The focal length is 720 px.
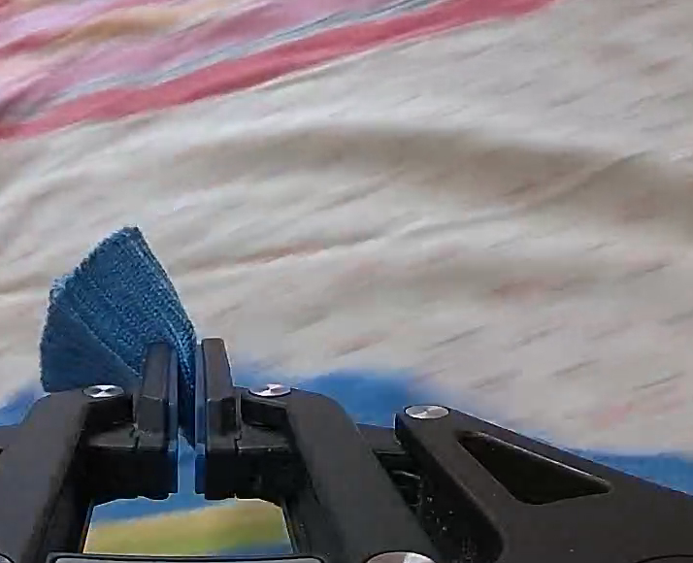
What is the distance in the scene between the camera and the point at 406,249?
40.4cm

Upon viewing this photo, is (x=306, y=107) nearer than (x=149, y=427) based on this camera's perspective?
No

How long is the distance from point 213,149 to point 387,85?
13.6 centimetres

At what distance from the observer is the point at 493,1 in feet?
1.798

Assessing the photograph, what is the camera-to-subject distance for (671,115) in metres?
0.418

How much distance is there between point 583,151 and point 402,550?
0.375 m

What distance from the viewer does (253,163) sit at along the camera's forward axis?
19.34 inches

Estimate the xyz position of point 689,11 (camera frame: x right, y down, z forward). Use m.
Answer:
(0.268, -0.188, 0.477)

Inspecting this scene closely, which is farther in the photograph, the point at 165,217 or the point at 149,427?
the point at 165,217

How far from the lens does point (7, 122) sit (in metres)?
0.631

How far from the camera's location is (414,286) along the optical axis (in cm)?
38.7

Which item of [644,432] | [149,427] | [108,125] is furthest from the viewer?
[108,125]

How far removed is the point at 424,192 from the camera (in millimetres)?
432

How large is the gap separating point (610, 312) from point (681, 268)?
0.047 m

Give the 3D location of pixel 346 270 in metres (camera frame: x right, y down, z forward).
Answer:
(0.000, -0.006, 0.407)

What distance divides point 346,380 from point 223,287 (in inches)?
4.54

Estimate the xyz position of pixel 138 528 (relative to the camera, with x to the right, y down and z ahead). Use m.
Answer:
(-0.091, 0.116, 0.312)

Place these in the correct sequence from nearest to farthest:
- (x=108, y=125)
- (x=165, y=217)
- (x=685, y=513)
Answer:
1. (x=685, y=513)
2. (x=165, y=217)
3. (x=108, y=125)

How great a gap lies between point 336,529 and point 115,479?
0.107ft

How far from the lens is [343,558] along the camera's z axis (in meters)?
0.067

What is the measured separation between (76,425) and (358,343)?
291mm

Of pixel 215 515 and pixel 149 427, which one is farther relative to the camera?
pixel 215 515

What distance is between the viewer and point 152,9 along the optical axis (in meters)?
0.711
